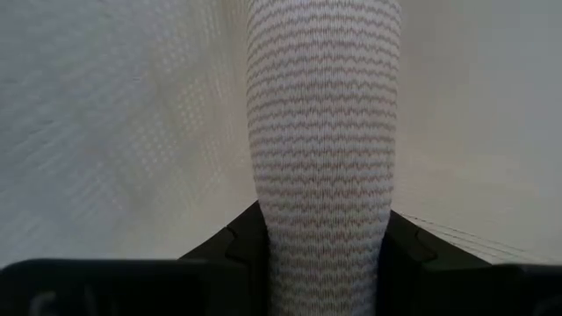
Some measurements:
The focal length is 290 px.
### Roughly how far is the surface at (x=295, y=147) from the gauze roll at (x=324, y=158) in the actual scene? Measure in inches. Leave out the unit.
0.3

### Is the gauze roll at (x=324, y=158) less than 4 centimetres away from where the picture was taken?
no

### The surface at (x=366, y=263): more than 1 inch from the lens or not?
yes

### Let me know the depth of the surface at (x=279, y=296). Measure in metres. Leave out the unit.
0.077

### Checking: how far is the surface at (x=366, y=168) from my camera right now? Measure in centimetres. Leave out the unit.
7.4

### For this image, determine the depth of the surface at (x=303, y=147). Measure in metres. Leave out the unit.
0.074

